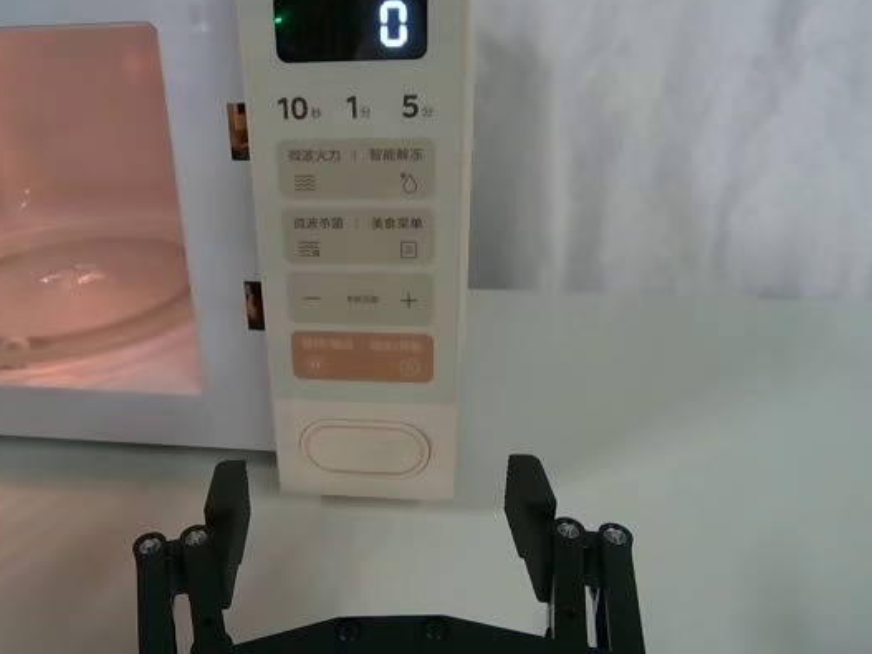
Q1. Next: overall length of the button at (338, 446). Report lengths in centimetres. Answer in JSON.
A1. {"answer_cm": 5.7}

